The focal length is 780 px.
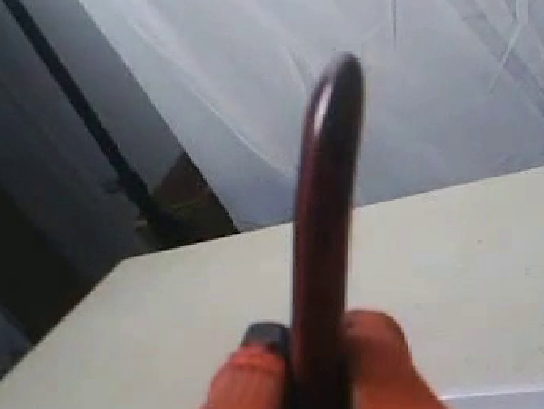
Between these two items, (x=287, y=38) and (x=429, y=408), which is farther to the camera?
(x=287, y=38)

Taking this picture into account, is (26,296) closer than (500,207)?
No

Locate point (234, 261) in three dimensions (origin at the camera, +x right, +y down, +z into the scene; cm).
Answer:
(-3.7, 5.5, 76.1)

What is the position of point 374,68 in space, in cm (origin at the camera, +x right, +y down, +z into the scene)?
(10.2, -13.5, 76.4)

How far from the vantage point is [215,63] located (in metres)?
0.867

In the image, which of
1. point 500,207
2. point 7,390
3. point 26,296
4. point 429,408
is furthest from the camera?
point 26,296

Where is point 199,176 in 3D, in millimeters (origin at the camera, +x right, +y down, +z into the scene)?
(-101, -40, 1084)

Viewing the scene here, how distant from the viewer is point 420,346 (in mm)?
477

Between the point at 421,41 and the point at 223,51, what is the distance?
235 mm

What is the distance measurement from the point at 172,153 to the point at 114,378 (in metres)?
0.494

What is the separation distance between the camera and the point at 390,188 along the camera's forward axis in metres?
0.842

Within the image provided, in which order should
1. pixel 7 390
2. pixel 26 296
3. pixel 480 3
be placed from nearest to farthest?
pixel 480 3
pixel 7 390
pixel 26 296

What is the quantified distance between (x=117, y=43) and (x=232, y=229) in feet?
0.899

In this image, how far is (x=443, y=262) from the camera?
0.540 m

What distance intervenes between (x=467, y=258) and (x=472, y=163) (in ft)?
0.856

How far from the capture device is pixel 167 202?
106.3cm

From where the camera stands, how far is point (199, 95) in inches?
35.66

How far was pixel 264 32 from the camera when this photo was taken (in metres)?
0.809

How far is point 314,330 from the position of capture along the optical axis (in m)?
0.094

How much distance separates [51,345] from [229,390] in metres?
0.814

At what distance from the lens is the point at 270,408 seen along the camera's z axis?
92 mm

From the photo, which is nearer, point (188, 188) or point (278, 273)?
point (278, 273)
